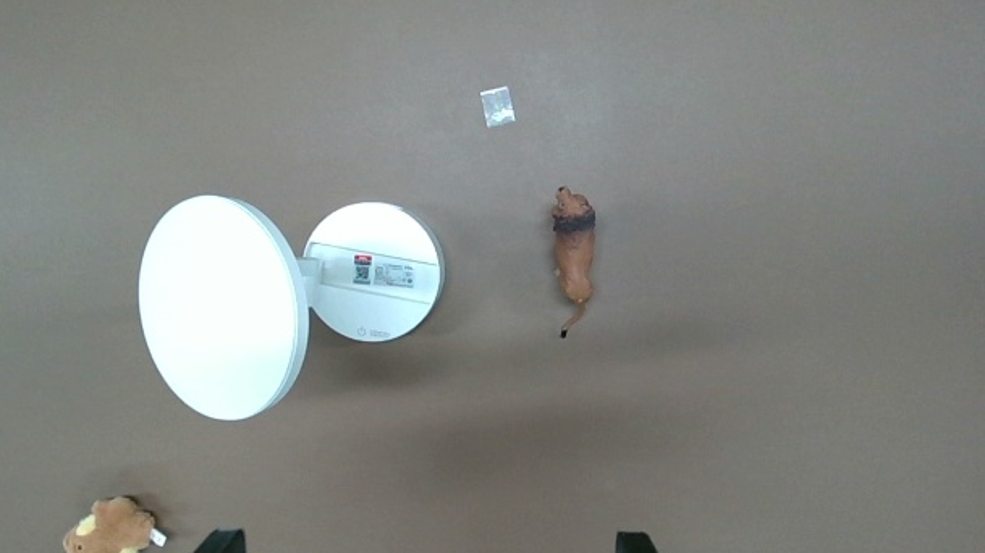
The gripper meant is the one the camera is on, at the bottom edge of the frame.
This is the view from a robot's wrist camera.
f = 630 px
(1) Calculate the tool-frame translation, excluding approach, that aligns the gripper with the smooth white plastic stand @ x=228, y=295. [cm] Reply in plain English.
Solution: Aligning the claw with the smooth white plastic stand @ x=228, y=295 in the gripper's own frame takes 11.4cm to the left and 5.6cm up.
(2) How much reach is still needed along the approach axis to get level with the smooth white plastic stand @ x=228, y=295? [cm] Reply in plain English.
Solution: The axial distance from the jaws to the smooth white plastic stand @ x=228, y=295 is 15.8cm.
